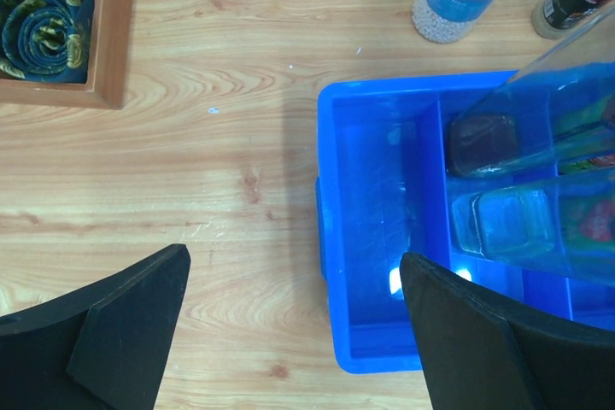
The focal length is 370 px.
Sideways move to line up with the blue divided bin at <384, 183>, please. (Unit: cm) right 7.9
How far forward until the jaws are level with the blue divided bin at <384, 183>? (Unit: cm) 15.1
